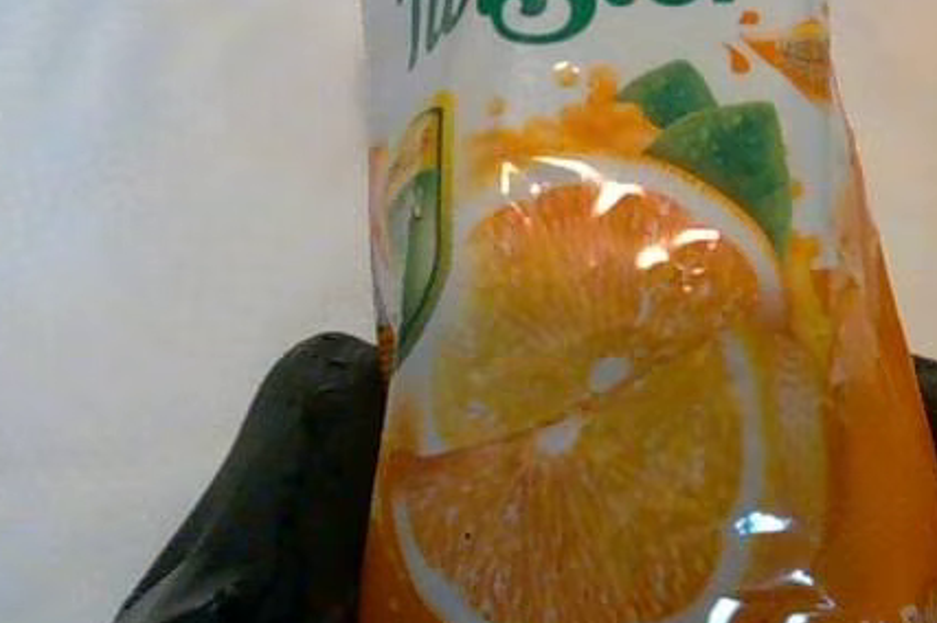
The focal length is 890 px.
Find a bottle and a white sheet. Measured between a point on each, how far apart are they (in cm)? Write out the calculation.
Bottle: at (659, 613), depth: about 6.0 cm
White sheet: at (113, 170), depth: about 13.2 cm
Difference in the image plane: about 8.5 cm
Depth difference = 13.2 - 6.0 = 7.2 cm
Distance = sqrt(difference in the image plane^2 + depth difference^2) = sqrt(8.5^2 + 7.2^2) = 11.1 cm
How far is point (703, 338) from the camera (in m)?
0.064
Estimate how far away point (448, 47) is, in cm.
7.1
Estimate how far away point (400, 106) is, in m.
0.073
